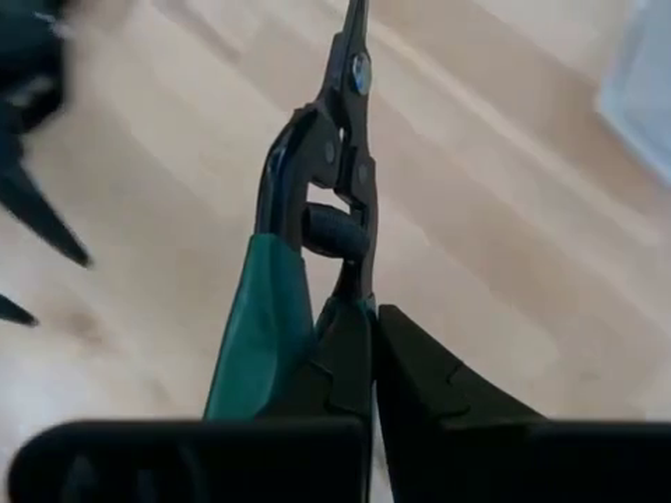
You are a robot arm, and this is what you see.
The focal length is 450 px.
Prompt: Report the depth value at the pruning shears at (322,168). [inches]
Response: About 3.9 inches.

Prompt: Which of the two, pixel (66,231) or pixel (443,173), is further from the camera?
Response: Pixel (443,173) is farther.

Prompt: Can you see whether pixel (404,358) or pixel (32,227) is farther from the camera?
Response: Pixel (32,227) lies farther out.

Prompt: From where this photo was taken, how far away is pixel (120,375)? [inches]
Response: 15.0 inches or so.

